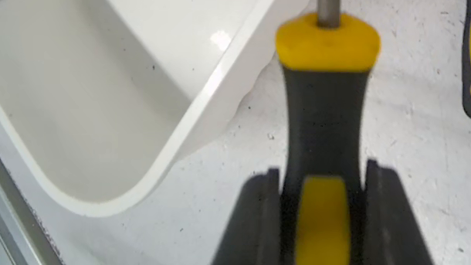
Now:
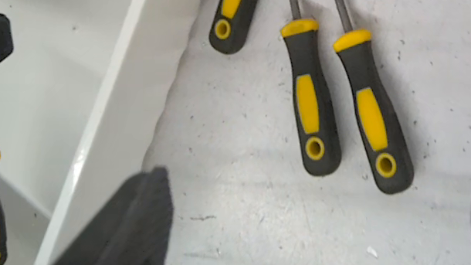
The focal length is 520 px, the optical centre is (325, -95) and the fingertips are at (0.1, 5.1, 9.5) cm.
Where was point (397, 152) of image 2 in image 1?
out of view
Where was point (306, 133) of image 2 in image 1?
out of view
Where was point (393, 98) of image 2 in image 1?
out of view
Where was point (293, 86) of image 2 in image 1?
[465, 20]
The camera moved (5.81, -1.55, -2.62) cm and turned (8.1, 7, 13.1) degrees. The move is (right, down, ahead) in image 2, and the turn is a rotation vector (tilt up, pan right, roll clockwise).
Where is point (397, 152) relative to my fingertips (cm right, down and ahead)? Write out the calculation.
Match in image 1: out of view, so can't triangulate
Estimated depth ≈ 21.2 cm
Right of the camera ≈ 2.9 cm
Down from the camera ≈ 9.4 cm
From the fingertips = (right, down, depth) − fingertips = (2.9, 9.4, 21.2) − (0.1, 5.1, 9.5) = (2.8, 4.3, 11.7) cm
Would the fingertips close on that exact spot? no
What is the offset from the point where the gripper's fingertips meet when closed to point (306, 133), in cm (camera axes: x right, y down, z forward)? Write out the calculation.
Match in image 1: out of view, so can't triangulate
Estimated depth ≈ 22.5 cm
Right of the camera ≈ -0.8 cm
Down from the camera ≈ 9.2 cm
From the fingertips = (right, down, depth) − fingertips = (-0.8, 9.2, 22.5) − (0.1, 5.1, 9.5) = (-0.9, 4.1, 13.0) cm
Would the fingertips close on that exact spot? no
